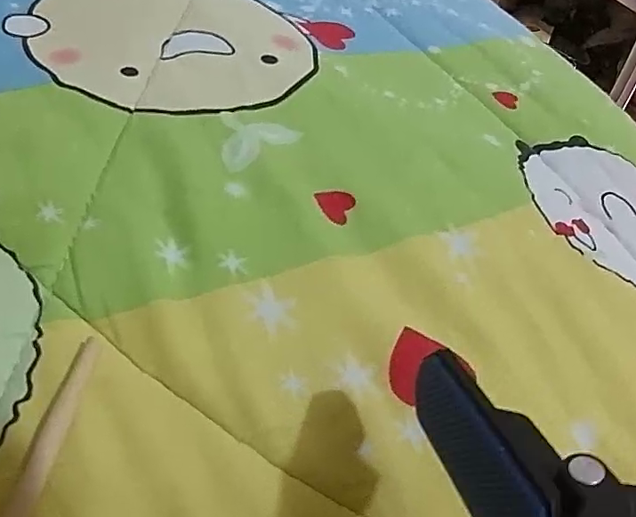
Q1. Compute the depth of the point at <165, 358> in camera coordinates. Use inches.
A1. 5.5 in.

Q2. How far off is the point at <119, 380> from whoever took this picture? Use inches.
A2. 5.2 in.

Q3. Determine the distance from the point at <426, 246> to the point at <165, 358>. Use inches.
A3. 3.8 in.

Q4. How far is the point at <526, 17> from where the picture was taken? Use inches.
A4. 50.2 in.

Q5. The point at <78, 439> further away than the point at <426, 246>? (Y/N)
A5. N.

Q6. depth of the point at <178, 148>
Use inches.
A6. 7.5 in.

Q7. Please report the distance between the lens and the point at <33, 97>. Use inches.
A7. 7.5 in.

